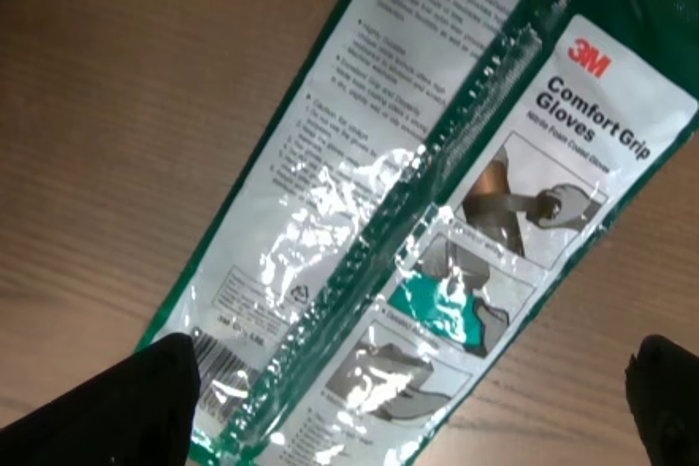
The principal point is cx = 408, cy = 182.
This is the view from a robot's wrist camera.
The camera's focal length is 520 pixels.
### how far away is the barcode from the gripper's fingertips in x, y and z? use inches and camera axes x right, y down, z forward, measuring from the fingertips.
(-3.1, 2.0, 5.1)

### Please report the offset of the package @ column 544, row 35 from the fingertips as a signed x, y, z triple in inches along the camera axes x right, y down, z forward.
(1.9, -3.3, 3.3)

